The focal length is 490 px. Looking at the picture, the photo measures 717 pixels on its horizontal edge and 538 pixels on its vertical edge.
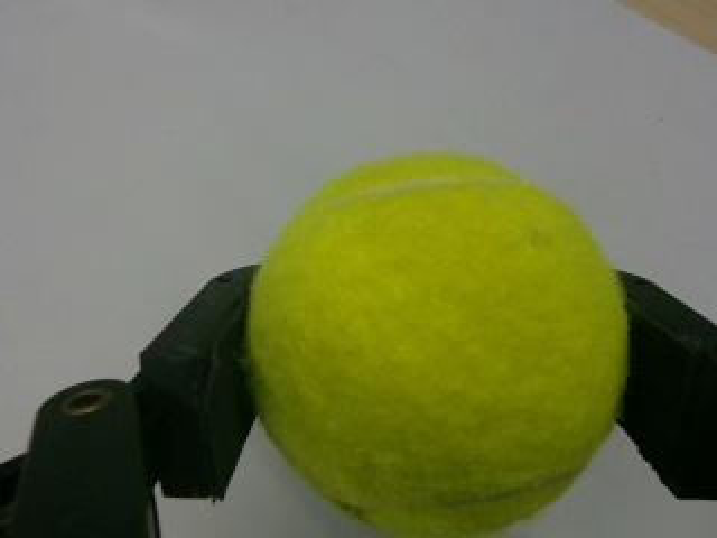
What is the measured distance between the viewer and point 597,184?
8.25 inches

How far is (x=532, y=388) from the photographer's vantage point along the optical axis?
64 millimetres

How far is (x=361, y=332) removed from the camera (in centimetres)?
6.6

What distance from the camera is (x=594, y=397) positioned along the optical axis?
6.8cm

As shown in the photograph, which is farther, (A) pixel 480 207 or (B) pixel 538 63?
(B) pixel 538 63

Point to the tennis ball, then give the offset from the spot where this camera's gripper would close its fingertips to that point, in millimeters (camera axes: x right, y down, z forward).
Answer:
[438, 341], offset (-4, 3, -47)

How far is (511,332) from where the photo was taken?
65mm

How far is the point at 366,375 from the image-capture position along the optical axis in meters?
0.066

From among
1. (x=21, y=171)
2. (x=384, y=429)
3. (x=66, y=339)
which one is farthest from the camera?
(x=21, y=171)

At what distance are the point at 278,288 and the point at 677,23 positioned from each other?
1.112 ft

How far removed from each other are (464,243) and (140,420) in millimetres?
49

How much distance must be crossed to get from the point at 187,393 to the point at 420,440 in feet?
0.106

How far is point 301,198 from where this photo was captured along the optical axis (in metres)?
0.200

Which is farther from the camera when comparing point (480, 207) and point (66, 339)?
point (66, 339)

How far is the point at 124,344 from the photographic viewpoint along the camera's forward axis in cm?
17.0

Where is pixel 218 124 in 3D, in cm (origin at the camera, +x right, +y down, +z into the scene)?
(-6.1, -6.3, 21.6)

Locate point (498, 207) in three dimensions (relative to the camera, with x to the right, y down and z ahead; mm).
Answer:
(21, -9, 71)

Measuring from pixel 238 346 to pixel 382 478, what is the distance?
0.032 meters
